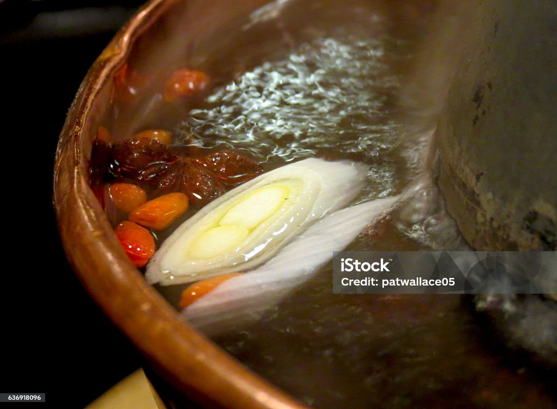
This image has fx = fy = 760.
1. Compare the depth of the orange goji berry at pixel column 203, row 289 and point column 126, row 55; which is closer to the camera?
orange goji berry at pixel column 203, row 289
2. Less than 90 mm between the lens and the leek white stalk at pixel column 254, row 220? (Y/N)
N.
3. Point column 208, row 188 — depth? [millimetres] Number only.
187
4. Less than 400 mm from the camera: is that where point column 337, row 286 is? (Y/N)
Y.
5. Could you tell me how far apart the orange goji berry at pixel column 203, row 289 and point column 337, row 286 really are? [millimetres] Number only.
30
6. What's the distance from my viewpoint to point column 190, row 113? [millimetres] Number only.
215
7. Next, the distance between the leek white stalk at pixel column 254, row 220 and point column 190, row 113. [millimetres] Number only.
53
8. how far between point column 126, row 55 and point column 208, row 188
[millimetres] Number only.
44
